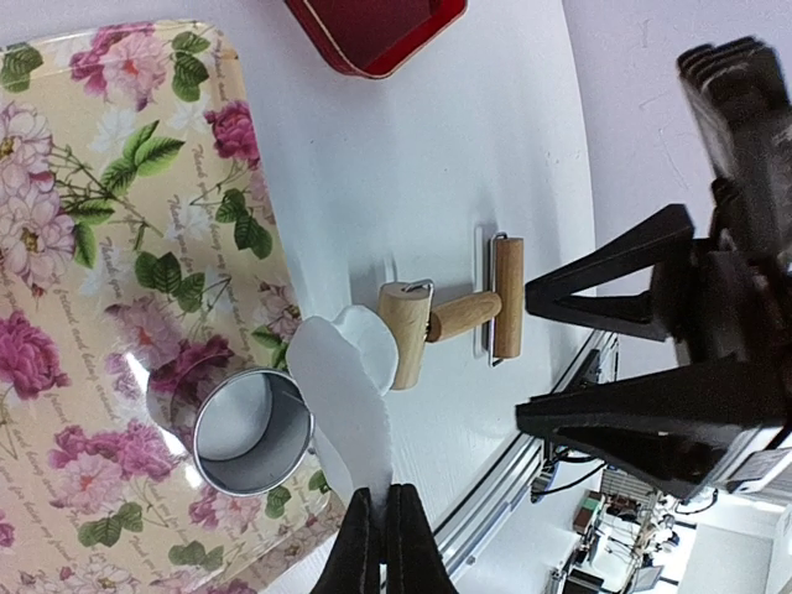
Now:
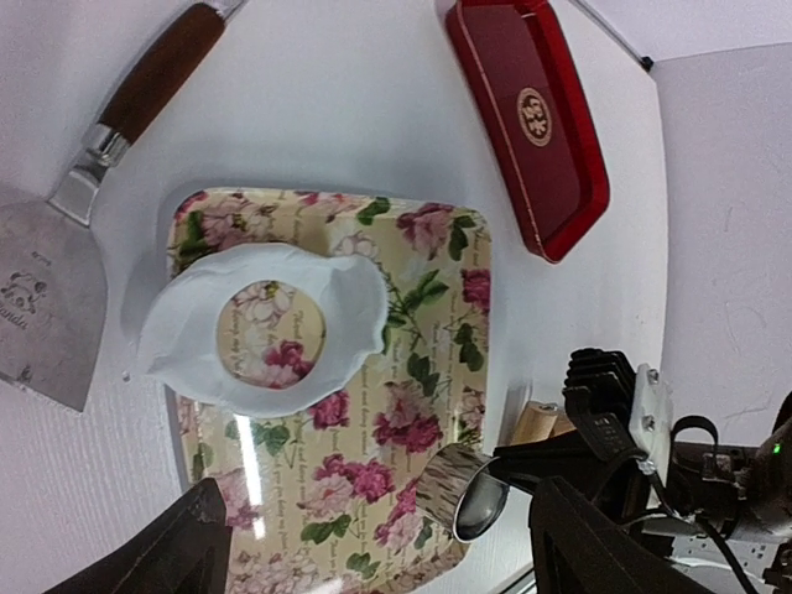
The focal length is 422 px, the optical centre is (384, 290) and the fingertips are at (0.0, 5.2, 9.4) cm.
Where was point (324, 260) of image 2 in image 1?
out of view
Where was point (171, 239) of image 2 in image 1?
out of view
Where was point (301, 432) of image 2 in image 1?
[6, 408]
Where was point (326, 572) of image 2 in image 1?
[147, 575]
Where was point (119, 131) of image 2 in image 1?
out of view
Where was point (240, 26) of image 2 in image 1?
out of view
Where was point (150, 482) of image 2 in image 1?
out of view
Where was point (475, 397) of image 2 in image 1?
[279, 296]
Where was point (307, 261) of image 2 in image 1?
out of view
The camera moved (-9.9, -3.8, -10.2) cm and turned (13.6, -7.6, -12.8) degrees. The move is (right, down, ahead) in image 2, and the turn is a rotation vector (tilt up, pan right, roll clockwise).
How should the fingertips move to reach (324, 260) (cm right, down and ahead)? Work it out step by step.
Same point in image 1: out of view, so can't triangulate
Depth ≈ 20.6 cm
Right of the camera = (x − centre x) × depth ÷ focal length = (324 − 384) × 20.6 ÷ 422 = -2.9 cm
Down from the camera = (y − centre y) × depth ÷ focal length = (260 − 290) × 20.6 ÷ 422 = -1.5 cm
Offset = (right, down, depth) − fingertips = (-2.9, -1.5, 20.6) − (0.0, 5.2, 9.4) = (-2.9, -6.7, 11.2) cm
Between the fingers? no
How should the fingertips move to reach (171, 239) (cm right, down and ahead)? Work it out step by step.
Same point in image 1: out of view, so can't triangulate
Depth ≈ 17.0 cm
Right of the camera ≈ -9.5 cm
Down from the camera ≈ -2.2 cm
Offset = (right, down, depth) − fingertips = (-9.5, -2.2, 17.0) − (0.0, 5.2, 9.4) = (-9.5, -7.4, 7.6) cm
Between the fingers? no
